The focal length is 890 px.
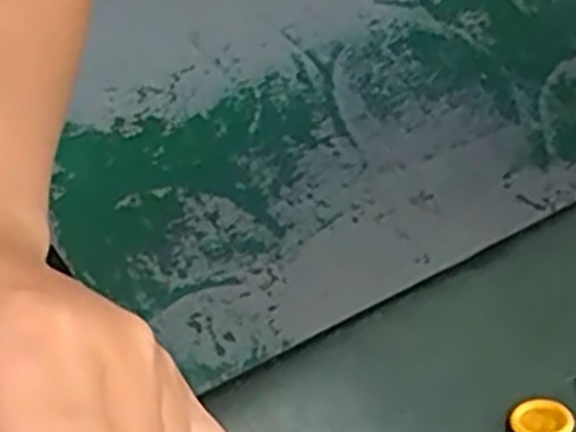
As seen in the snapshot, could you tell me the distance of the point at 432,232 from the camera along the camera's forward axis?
4.333 ft

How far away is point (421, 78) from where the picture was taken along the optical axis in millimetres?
1475

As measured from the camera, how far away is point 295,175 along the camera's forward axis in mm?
1316

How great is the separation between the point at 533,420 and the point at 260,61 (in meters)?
1.134

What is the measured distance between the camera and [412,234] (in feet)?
4.308

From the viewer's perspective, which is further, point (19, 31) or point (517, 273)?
point (517, 273)

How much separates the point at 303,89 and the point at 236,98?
11.2cm

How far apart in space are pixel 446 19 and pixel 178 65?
1.623 feet

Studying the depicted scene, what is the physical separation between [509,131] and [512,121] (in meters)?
0.019

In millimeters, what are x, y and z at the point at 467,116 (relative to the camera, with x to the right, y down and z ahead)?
(286, -159, 1469)

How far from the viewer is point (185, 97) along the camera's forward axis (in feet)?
4.353

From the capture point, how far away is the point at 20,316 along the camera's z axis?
163 millimetres

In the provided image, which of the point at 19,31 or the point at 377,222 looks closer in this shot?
the point at 19,31

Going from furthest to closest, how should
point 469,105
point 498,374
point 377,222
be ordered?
point 469,105, point 377,222, point 498,374

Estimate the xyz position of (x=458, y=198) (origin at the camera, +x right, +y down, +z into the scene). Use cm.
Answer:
(25.2, -2.5, 135.9)

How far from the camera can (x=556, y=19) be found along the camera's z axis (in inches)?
64.49

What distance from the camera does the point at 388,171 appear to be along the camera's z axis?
1.356 m

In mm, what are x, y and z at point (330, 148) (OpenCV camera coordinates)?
(62, -100, 1348)

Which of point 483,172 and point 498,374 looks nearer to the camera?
point 498,374

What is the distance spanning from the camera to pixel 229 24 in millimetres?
1433

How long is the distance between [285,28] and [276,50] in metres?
0.048

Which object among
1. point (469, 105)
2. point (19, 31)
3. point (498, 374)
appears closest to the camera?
point (19, 31)

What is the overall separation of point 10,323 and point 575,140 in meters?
1.441
